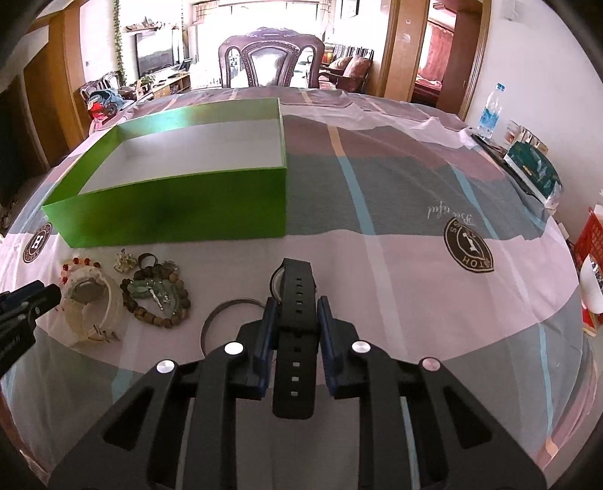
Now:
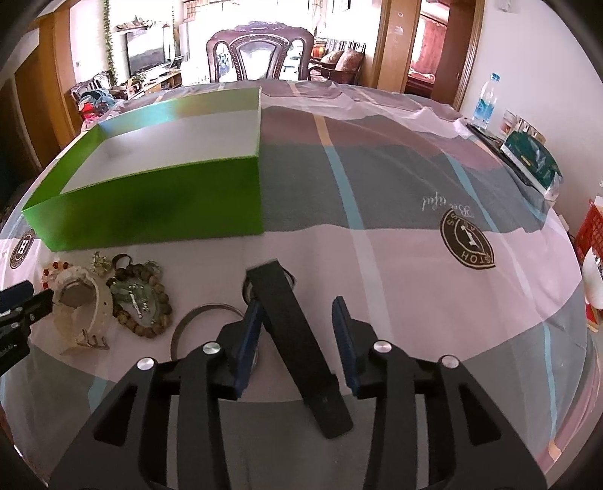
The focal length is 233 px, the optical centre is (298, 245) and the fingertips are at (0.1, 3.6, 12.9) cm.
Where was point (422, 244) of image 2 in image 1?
[427, 250]
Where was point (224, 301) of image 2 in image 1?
[250, 296]
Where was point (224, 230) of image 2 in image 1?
[248, 232]
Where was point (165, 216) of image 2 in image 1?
[189, 219]
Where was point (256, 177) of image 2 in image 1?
[282, 187]
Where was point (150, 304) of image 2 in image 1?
[170, 298]
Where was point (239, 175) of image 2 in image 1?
[266, 184]
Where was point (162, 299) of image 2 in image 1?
[182, 294]
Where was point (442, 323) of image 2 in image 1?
[444, 322]
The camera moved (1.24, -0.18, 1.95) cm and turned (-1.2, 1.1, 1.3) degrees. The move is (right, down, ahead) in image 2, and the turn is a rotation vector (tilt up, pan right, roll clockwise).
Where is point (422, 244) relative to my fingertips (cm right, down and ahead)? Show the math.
In image 1: (427, 250)
Lens distortion: too large to triangulate
Estimated depth ≈ 19.7 cm
Right of the camera ≈ 11.7 cm
Down from the camera ≈ -0.1 cm
Offset = (right, down, depth) - fingertips = (11.7, -0.1, 19.7) - (0.1, 3.6, 12.9) = (11.6, -3.7, 6.8) cm
Would the fingertips close on that exact spot? no
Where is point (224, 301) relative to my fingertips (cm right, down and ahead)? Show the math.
In image 1: (250, 296)
Lens distortion: too large to triangulate
Estimated depth ≈ 15.4 cm
Right of the camera ≈ -5.2 cm
Down from the camera ≈ 3.9 cm
Offset = (right, down, depth) - fingertips = (-5.2, 3.9, 15.4) - (0.1, 3.6, 12.9) = (-5.3, 0.3, 2.5) cm
Would the fingertips close on that exact spot? no
